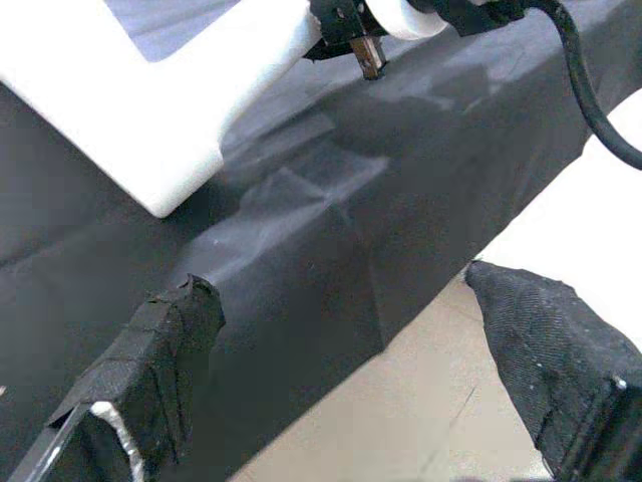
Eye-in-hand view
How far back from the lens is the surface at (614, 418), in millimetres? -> 61 millimetres
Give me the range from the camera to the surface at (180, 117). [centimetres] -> 20.6 centimetres
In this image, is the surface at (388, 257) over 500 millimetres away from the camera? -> No
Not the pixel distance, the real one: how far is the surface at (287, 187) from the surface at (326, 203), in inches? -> 1.1 inches
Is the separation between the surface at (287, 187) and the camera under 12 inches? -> Yes
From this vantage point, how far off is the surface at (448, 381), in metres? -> 0.787 metres
